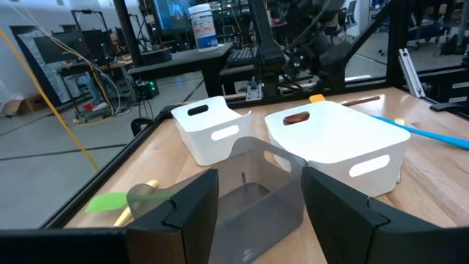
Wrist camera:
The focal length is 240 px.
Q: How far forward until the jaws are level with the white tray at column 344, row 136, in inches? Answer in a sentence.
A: In the gripper's forward direction, the gap from the tips to the white tray at column 344, row 136 measures 11.1 inches.
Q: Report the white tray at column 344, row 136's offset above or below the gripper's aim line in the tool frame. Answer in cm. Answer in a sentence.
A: The gripper's vertical error to the white tray at column 344, row 136, expressed in its own frame, is 8.5 centimetres down.
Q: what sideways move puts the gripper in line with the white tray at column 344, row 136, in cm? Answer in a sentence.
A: The lateral shift required before the jaws line up with the white tray at column 344, row 136 is 17.4 centimetres to the right.
